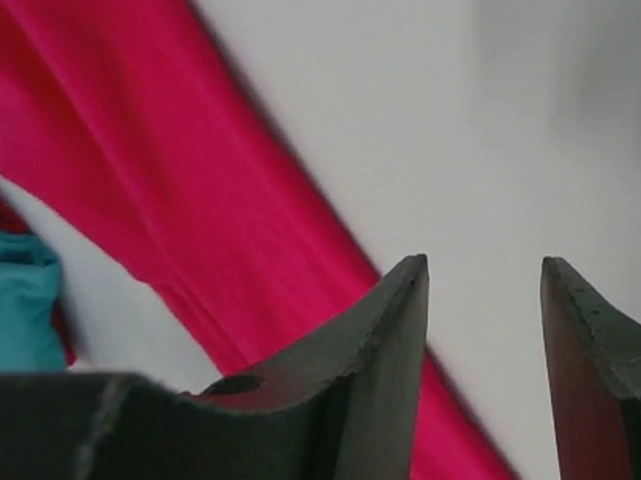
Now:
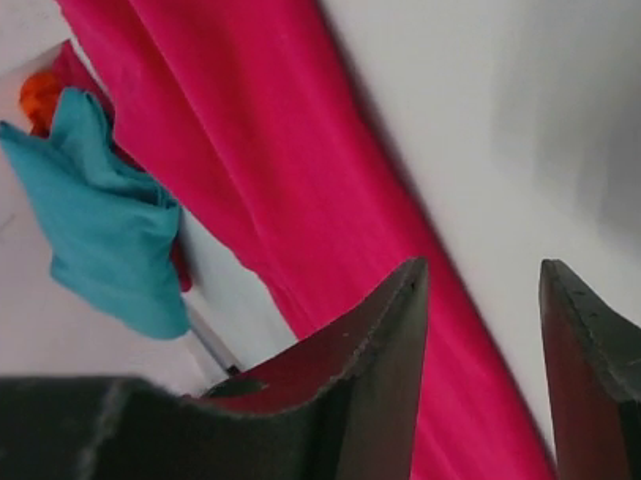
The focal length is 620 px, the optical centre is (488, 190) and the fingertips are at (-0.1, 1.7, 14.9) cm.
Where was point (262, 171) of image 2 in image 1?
[151, 165]
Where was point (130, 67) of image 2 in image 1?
[6, 99]
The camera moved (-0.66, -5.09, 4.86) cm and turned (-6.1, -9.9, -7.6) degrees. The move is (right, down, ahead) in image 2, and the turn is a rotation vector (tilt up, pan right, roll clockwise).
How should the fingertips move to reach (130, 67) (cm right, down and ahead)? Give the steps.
Match in image 1: (6, 99)
Lens distortion: small
With the camera's turn undone = (6, 99) rotated by (6.1, 9.9, 7.6) degrees = (168, -8)
Disparity in y = -8 - 67 = -75 px
Pixels from centre = -8 - 190 = -198 px
Depth = (focal length × move down - pixels from centre × move ahead) / disparity = (620 × (-5.09) - (-198) × 4.86) / (-75) = (-3155.8 - (-962.28)) / (-75) = -2193.52 / (-75) = 29.2 cm
Right of the camera ≈ -17.1 cm
Down from the camera ≈ -5.9 cm
Offset = (right, down, depth) - fingertips = (-17.1, -5.9, 29.2) - (-0.1, 1.7, 14.9) = (-17.0, -7.6, 14.3) cm
Would closing now pinch that exact spot? no
